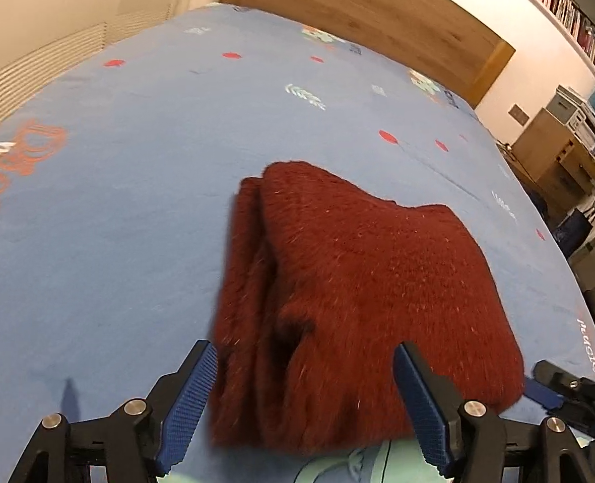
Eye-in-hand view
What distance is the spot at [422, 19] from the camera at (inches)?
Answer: 46.6 inches.
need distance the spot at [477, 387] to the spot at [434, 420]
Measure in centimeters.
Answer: Roughly 13.7 centimeters.
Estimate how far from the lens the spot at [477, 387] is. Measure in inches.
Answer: Approximately 6.5 inches.
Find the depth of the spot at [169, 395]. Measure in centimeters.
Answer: 7.5 centimeters from the camera.
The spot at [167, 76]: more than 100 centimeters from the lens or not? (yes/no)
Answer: No.
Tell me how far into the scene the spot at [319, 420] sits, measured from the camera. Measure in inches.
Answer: The camera is 5.7 inches from the spot at [319, 420].
